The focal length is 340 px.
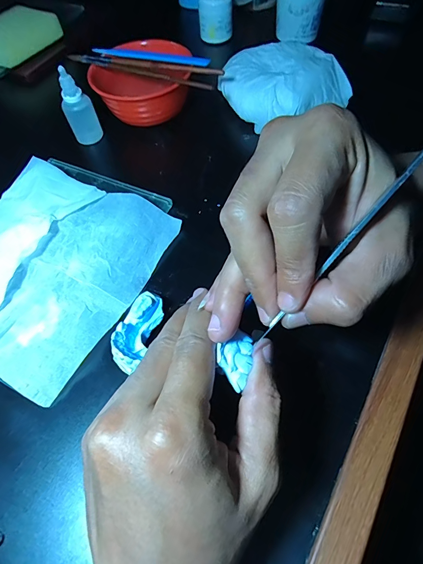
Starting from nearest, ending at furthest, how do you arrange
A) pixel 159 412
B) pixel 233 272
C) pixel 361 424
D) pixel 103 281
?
pixel 159 412 → pixel 233 272 → pixel 361 424 → pixel 103 281

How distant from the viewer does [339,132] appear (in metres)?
0.14

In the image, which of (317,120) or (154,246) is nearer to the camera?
(317,120)

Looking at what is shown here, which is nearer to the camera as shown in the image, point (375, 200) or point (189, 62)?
point (375, 200)

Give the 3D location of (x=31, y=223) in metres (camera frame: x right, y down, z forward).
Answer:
(-0.155, -0.051, 0.298)

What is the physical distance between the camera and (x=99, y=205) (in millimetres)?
310

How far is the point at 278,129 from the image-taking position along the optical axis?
0.534 feet

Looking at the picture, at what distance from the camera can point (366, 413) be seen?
0.22 metres

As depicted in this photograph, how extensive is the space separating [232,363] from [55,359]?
0.14m

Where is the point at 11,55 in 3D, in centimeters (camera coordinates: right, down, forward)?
(-26.5, -29.9, 45.6)

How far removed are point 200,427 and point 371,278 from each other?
0.310 ft

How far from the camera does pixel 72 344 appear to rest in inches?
9.77

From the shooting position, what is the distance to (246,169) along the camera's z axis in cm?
15.7

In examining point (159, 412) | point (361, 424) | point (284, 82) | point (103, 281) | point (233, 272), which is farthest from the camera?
point (284, 82)

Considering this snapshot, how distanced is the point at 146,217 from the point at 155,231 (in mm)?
14

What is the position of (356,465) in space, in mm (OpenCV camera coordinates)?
(87, 110, 207)

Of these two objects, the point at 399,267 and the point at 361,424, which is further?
the point at 361,424

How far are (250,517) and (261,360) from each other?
0.07 m

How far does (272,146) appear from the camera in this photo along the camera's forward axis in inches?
6.28

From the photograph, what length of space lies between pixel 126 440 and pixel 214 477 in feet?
0.12

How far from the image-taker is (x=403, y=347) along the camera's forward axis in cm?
24.3

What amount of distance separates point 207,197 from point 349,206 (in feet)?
0.64

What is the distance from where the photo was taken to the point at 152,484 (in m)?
0.13
